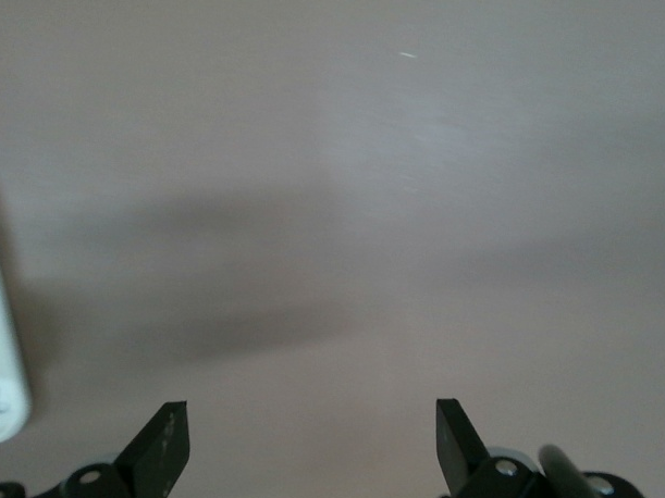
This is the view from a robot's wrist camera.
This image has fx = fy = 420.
Depth-wise, of the surface at (262,85) and the surface at (619,421), the nearer is the surface at (262,85).
The depth gap between the surface at (407,48) and the farther surface at (514,439) is 5.3 cm.
The camera sees the surface at (415,403) at a depth of 35.6 cm.
The photo places the surface at (254,268) at a depth of 33.3 cm.
The surface at (491,432) lies at roughly 36.3 cm from the camera.
The distance of the surface at (415,403) from the surface at (491,432) is about 7.5 cm.
distance from the surface at (407,48) to the surface at (262,85) is roughly 11.1 cm
